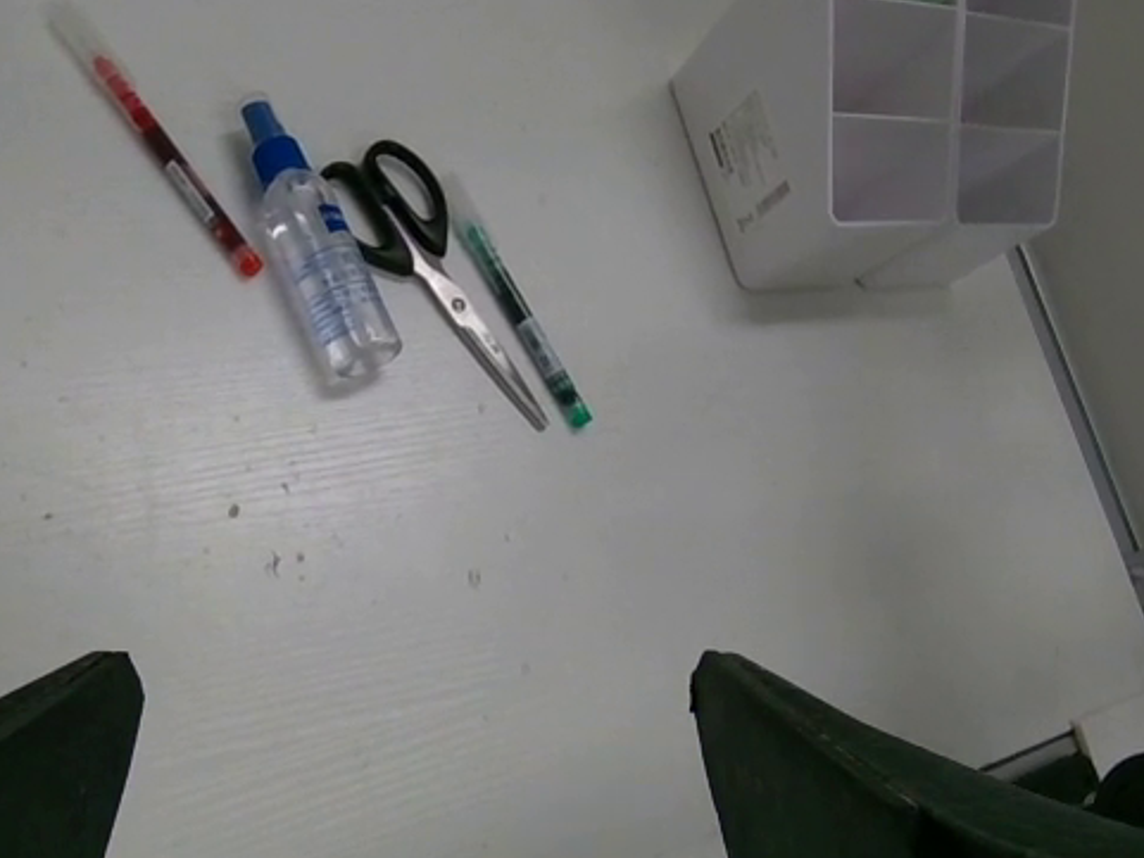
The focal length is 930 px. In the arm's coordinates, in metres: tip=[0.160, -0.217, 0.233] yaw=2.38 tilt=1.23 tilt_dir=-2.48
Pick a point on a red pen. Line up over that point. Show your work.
Red pen: pixel (72, 27)
Spot straight below the gripper: (203, 781)
Offset right in the image ~ -0.084 m
Offset up in the image ~ 0.318 m
Image right, in the arm's axes = (cos(yaw), sin(yaw)) = (cos(2.38), sin(2.38)) = (-0.724, 0.690)
Image up, in the arm's axes = (-sin(yaw), cos(yaw)) = (-0.690, -0.724)
Move = offset right * image right + offset up * image up = -0.084 * (-0.724, 0.690) + 0.318 * (-0.690, -0.724) = (-0.159, -0.288) m
New position = tip + move = (0.160, -0.217) + (-0.159, -0.288) = (0.001, -0.505) m
Length of the move = sqrt((-0.159)**2 + (-0.288)**2) = 0.329 m
Already lined up (within 0.02 m)? 0.329 >= 0.02, so no
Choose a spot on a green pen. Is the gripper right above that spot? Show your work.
Green pen: pixel (469, 222)
Spot straight below the gripper: (203, 781)
Offset right in the image ~ 0.106 m
Offset up in the image ~ 0.274 m
Image right, in the arm's axes = (cos(yaw), sin(yaw)) = (cos(2.38), sin(2.38)) = (-0.724, 0.690)
Image up, in the arm's axes = (-sin(yaw), cos(yaw)) = (-0.690, -0.724)
Move = offset right * image right + offset up * image up = 0.106 * (-0.724, 0.690) + 0.274 * (-0.690, -0.724) = (-0.266, -0.125) m
New position = tip + move = (0.160, -0.217) + (-0.266, -0.125) = (-0.106, -0.342) m
Length of the move = sqrt((-0.266)**2 + (-0.125)**2) = 0.294 m
Lined up (within 0.02 m)? 0.294 >= 0.02, so no
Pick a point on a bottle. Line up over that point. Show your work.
Bottle: pixel (310, 245)
Spot straight below the gripper: (203, 781)
Offset right in the image ~ 0.023 m
Offset up in the image ~ 0.221 m
Image right, in the arm's axes = (cos(yaw), sin(yaw)) = (cos(2.38), sin(2.38)) = (-0.724, 0.690)
Image up, in the arm's axes = (-sin(yaw), cos(yaw)) = (-0.690, -0.724)
Move = offset right * image right + offset up * image up = 0.023 * (-0.724, 0.690) + 0.221 * (-0.690, -0.724) = (-0.169, -0.144) m
New position = tip + move = (0.160, -0.217) + (-0.169, -0.144) = (-0.009, -0.361) m
Length of the move = sqrt((-0.169)**2 + (-0.144)**2) = 0.222 m
Already lined up (within 0.02 m)? 0.222 >= 0.02, so no
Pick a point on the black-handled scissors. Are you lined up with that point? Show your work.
Black-handled scissors: pixel (410, 245)
Spot straight below the gripper: (203, 781)
Offset right in the image ~ 0.075 m
Offset up in the image ~ 0.249 m
Image right, in the arm's axes = (cos(yaw), sin(yaw)) = (cos(2.38), sin(2.38)) = (-0.724, 0.690)
Image up, in the arm's axes = (-sin(yaw), cos(yaw)) = (-0.690, -0.724)
Move = offset right * image right + offset up * image up = 0.075 * (-0.724, 0.690) + 0.249 * (-0.690, -0.724) = (-0.226, -0.129) m
New position = tip + move = (0.160, -0.217) + (-0.226, -0.129) = (-0.066, -0.346) m
Length of the move = sqrt((-0.226)**2 + (-0.129)**2) = 0.260 m
Lined up (within 0.02 m)? 0.260 >= 0.02, so no
